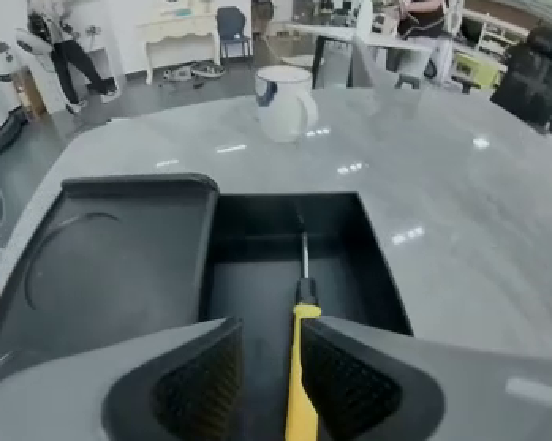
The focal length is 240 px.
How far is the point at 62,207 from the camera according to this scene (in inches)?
6.23

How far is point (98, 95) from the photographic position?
7.741 ft

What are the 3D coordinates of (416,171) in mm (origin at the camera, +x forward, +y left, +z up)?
(304, -198, 67)

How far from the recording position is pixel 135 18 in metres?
2.128

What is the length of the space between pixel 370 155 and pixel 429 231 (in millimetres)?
139

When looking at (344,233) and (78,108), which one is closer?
(344,233)

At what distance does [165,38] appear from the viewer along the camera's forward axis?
2439mm

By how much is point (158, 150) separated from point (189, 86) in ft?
8.905

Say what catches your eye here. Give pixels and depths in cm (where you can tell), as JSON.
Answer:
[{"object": "black container", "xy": [105, 271], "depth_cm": 13.0}, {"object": "screwdriver", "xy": [302, 421]}]

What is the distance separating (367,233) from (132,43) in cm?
372.0

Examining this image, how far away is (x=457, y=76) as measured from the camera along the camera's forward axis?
43.86 inches

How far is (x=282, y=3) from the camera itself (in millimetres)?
4390

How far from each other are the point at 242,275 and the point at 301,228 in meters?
0.071

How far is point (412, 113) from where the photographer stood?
16.98 inches

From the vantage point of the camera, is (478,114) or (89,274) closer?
(89,274)

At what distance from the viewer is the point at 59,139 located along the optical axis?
5.749 feet

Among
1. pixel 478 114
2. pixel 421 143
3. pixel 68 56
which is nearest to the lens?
pixel 421 143

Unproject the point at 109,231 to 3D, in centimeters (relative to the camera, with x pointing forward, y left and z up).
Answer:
(14.8, 11.6, -0.9)
